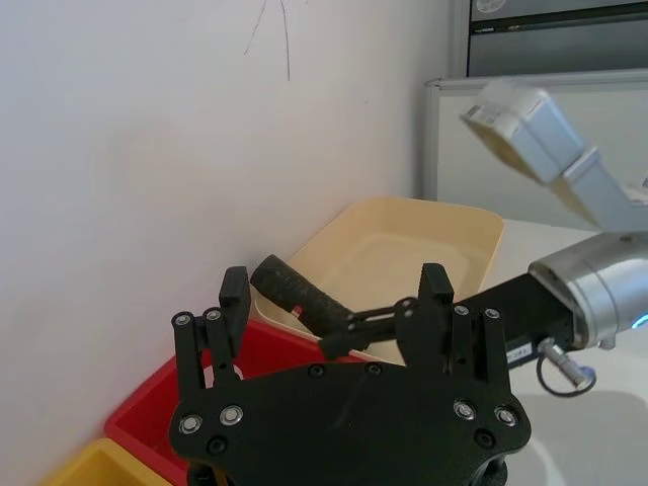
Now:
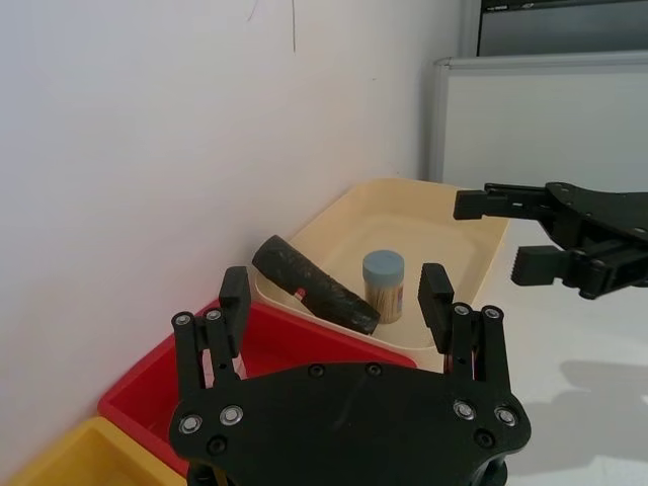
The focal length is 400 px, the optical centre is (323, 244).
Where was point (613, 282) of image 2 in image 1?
moved
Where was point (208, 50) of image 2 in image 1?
[205, 85]
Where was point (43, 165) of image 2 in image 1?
[52, 200]
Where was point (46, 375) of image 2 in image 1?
[54, 398]
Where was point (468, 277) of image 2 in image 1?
[463, 289]
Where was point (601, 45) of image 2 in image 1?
[585, 63]
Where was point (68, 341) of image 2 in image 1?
[75, 365]
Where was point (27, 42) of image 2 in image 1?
[40, 89]
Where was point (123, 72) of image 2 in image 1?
[126, 110]
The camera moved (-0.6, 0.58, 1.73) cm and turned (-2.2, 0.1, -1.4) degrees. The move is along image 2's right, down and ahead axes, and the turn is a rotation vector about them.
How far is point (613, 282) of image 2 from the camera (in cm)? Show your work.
In image 1: it moved, so can't triangulate
Estimated depth ≈ 18.3 cm
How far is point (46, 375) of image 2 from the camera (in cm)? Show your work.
In image 1: (54, 398)
Lens distortion: small
Corrected for the turn = (54, 398) rotated by (2.2, -0.1, 1.4) degrees = (53, 374)
Shift in x = 53 - 46 = 7 px, too small to triangulate
Estimated depth ≈ 31.4 cm
